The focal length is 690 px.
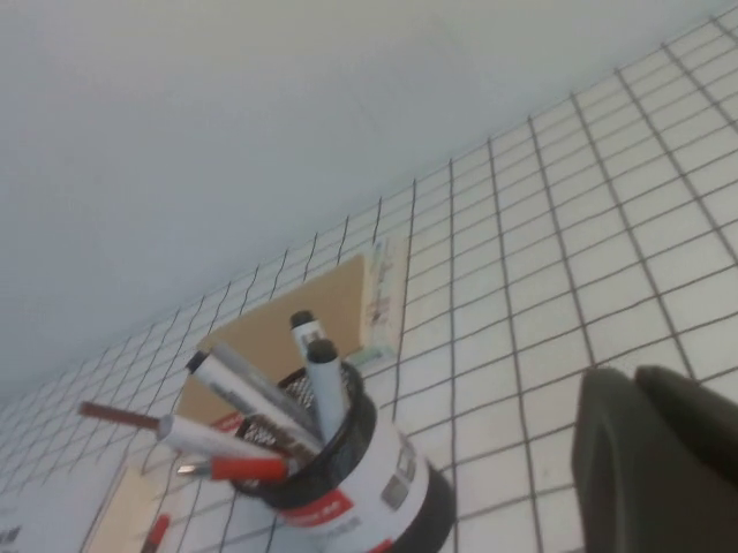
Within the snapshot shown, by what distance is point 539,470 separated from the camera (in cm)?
38.0

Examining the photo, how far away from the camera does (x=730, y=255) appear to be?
0.41 m

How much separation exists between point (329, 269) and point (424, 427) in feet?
1.06

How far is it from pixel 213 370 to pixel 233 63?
0.46 metres

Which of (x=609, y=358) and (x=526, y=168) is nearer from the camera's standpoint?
(x=609, y=358)

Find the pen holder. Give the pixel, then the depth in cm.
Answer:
(345, 483), 34.4 cm

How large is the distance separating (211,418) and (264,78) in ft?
1.21

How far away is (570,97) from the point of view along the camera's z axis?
71.7 centimetres

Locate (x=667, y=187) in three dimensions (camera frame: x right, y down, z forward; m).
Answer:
(0.220, -0.070, 0.503)

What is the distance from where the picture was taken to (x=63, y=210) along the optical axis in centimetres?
88.9

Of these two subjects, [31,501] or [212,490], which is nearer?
[212,490]

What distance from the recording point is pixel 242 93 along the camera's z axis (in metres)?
0.77

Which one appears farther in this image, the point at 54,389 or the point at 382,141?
the point at 54,389

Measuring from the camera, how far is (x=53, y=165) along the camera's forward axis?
84.8cm

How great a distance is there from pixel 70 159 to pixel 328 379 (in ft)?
2.10

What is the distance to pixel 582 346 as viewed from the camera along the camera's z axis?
0.43 metres

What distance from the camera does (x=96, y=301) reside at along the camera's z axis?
0.98 m

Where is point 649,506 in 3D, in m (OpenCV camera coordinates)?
(0.030, 0.023, 0.073)
